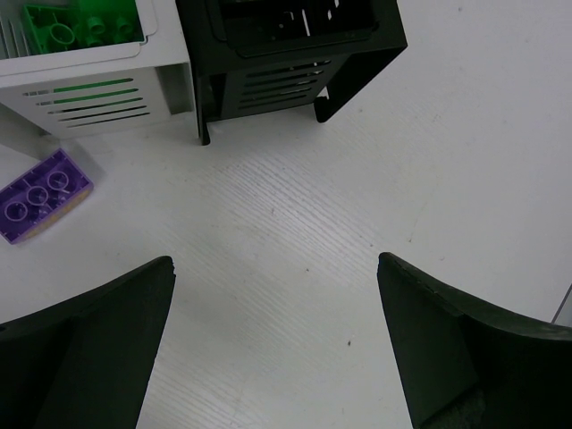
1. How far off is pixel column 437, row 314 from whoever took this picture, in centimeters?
9
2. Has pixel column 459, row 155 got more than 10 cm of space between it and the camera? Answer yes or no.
Yes.
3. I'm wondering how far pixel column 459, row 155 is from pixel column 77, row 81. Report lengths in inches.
12
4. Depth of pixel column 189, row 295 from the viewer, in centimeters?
27
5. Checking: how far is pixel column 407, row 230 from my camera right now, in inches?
13
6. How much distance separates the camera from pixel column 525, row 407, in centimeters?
6
